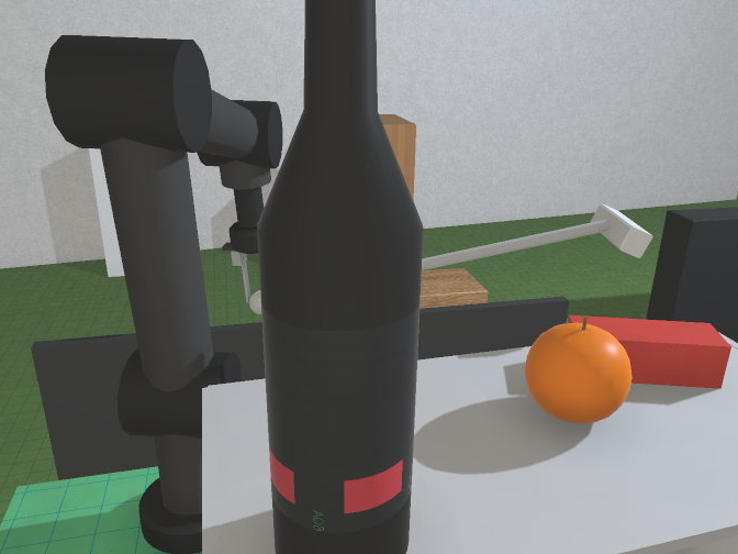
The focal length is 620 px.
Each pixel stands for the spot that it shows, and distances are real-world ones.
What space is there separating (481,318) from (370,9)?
0.866m

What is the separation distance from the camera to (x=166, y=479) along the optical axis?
0.684 m

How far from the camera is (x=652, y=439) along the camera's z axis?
439mm

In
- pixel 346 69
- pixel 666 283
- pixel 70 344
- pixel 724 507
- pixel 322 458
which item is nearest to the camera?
pixel 346 69

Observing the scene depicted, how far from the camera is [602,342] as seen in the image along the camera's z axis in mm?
432

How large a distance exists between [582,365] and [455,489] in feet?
0.405

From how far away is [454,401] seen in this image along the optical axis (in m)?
0.485

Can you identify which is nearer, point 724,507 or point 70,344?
point 724,507

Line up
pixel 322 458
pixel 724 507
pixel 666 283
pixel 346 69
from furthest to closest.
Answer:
1. pixel 666 283
2. pixel 724 507
3. pixel 322 458
4. pixel 346 69

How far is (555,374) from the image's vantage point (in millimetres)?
429

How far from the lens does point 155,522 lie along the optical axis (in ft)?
2.249

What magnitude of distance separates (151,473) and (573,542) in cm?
62.1

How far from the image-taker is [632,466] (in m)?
0.410

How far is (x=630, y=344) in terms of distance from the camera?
499 mm

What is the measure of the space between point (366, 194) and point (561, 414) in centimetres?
26.7

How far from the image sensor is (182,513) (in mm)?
695

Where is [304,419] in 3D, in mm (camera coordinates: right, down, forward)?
(-29, 65, 284)

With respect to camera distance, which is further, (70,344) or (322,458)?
(70,344)

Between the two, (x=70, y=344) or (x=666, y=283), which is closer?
(x=70, y=344)

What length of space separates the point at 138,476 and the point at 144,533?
120 mm

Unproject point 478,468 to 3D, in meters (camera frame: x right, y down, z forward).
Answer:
(0.074, 0.129, 0.409)

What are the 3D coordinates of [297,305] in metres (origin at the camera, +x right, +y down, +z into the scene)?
(-0.030, 0.012, 0.264)

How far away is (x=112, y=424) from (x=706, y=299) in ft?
7.635
